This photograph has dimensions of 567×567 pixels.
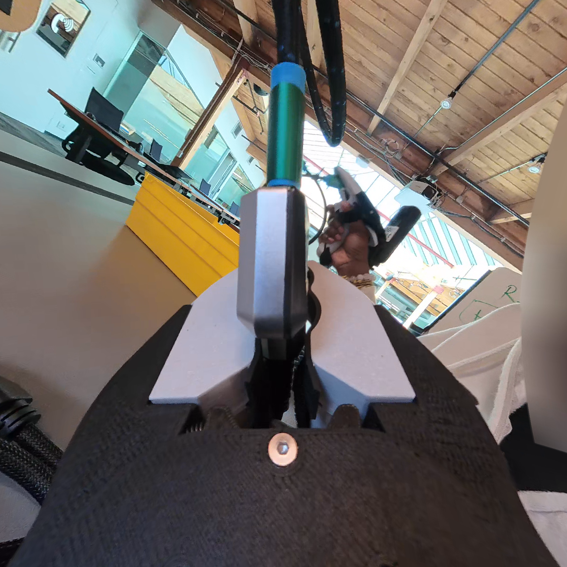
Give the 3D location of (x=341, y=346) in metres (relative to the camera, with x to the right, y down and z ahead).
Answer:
(0.018, 0.020, 0.077)

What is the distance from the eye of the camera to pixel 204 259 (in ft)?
1.21

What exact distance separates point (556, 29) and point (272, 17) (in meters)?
3.45

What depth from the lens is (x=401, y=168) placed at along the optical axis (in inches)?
162.27

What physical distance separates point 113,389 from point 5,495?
0.08 metres

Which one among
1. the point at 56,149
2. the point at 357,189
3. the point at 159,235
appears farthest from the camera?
the point at 56,149

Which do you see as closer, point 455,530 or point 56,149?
point 455,530

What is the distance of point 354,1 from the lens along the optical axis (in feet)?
8.60

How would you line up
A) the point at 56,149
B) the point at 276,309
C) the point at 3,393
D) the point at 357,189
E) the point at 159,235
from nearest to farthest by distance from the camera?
the point at 276,309 < the point at 3,393 < the point at 357,189 < the point at 159,235 < the point at 56,149

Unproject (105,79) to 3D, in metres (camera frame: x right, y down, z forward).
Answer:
(-3.160, -3.634, 4.323)

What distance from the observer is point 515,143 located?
284.6cm

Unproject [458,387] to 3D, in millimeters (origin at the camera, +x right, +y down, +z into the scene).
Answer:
(46, 27, 65)

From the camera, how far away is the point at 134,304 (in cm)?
25.1

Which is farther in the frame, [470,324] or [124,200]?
[124,200]

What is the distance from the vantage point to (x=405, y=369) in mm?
69

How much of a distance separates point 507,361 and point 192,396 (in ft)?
0.89

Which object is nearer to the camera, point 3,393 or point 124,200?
point 3,393

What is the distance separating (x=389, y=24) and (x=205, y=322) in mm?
3946

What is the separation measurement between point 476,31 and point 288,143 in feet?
11.60

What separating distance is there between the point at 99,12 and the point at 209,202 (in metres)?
3.34

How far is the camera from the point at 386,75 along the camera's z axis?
315.5cm

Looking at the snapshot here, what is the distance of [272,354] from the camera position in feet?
0.26

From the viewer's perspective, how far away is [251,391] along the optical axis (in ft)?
0.24
